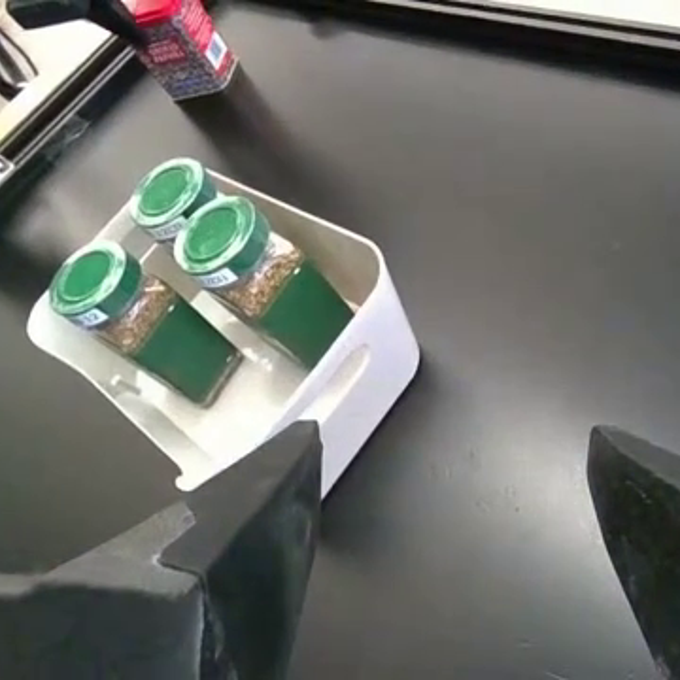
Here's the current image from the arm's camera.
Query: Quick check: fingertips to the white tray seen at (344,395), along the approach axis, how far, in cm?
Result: 16.1 centimeters
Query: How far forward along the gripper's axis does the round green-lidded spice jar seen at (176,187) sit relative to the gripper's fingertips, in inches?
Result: 8.5 inches
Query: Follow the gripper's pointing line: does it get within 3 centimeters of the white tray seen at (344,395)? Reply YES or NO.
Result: NO
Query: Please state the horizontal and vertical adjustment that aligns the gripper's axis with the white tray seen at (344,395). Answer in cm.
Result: 3.7 centimeters left; 6.7 centimeters down
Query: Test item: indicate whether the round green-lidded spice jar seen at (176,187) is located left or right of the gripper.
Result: Left
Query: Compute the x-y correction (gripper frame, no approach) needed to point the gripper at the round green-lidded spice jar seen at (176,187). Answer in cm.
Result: 12.3 centimeters left; 2.0 centimeters up
